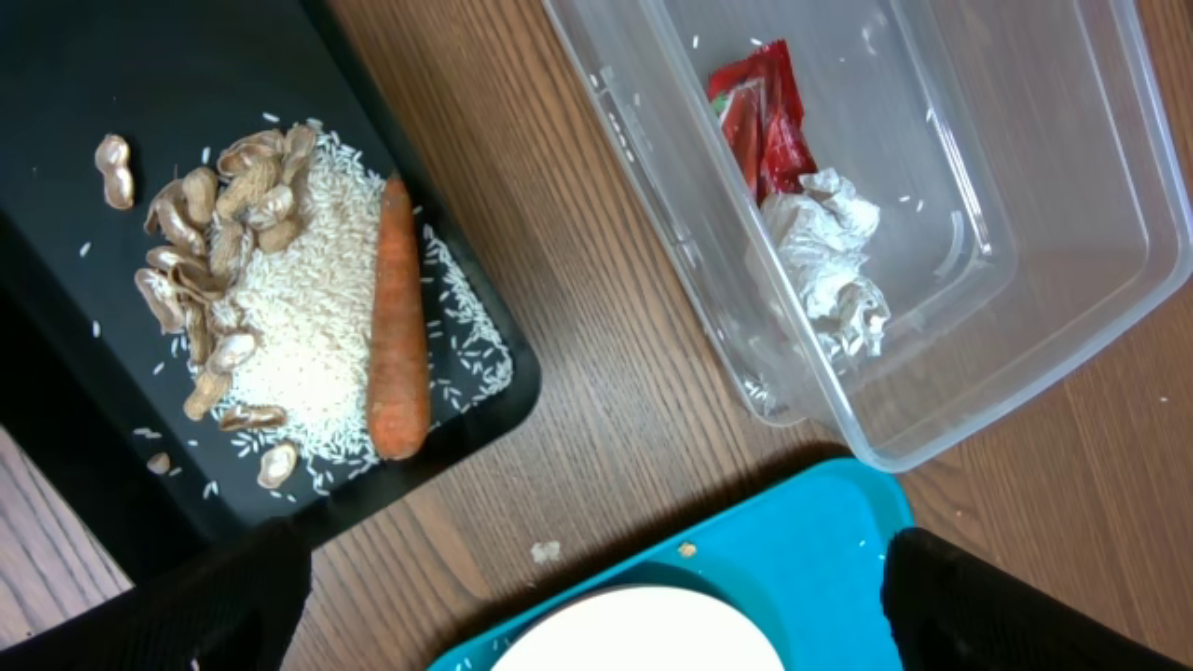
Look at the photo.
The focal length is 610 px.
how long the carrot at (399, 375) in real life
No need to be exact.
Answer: 12 cm.
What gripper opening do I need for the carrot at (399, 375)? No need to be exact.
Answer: 2 cm.
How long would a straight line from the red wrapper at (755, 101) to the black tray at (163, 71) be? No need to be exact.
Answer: 26 cm.
